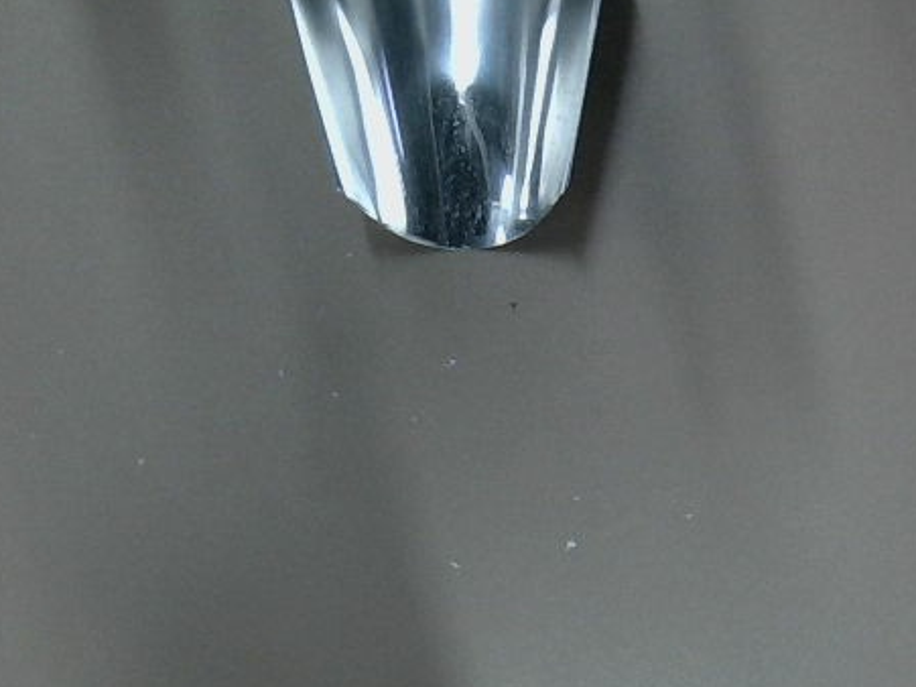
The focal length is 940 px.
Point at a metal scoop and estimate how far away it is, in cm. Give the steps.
Location: (453, 102)
Opposite edges: (319, 114), (581, 114)
Apparent span = 581 - 319 = 262 px
Physical span ≈ 7.8 cm
Distance from the camera = focal length × physical span / apparent span = 940 × 7.8 / 262 = 28.0 cm
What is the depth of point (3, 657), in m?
0.308
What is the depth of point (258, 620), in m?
0.307
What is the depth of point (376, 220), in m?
0.302
